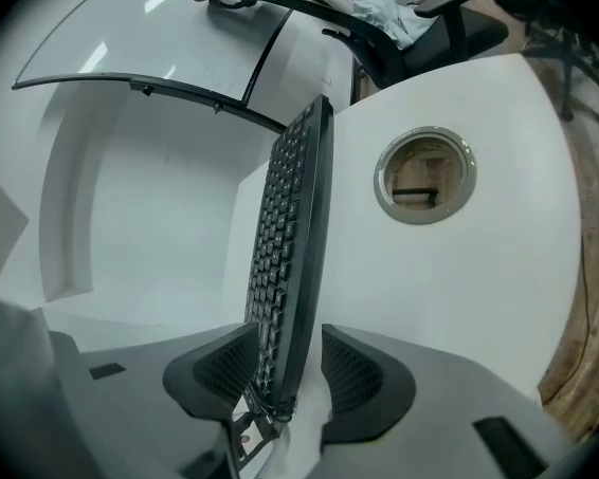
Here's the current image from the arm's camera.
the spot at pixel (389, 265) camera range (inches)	4
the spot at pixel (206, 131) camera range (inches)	21
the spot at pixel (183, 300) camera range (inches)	22
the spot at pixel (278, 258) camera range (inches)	6
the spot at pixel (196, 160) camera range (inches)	21
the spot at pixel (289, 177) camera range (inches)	6
